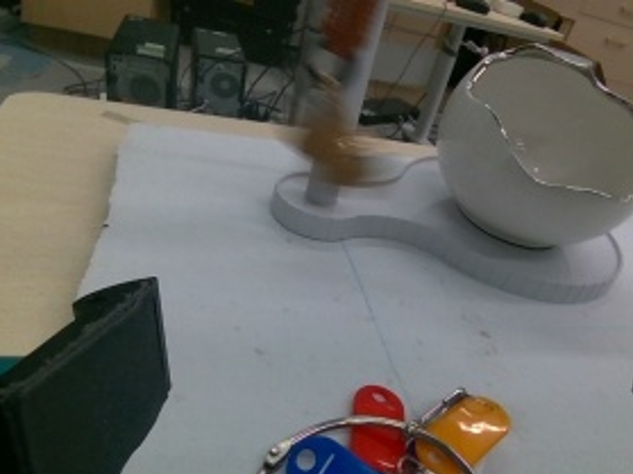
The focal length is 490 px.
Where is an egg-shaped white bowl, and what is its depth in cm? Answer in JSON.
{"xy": [550, 159], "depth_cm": 36.3}
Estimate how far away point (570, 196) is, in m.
0.269
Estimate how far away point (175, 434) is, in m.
0.176
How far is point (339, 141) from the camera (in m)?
0.265
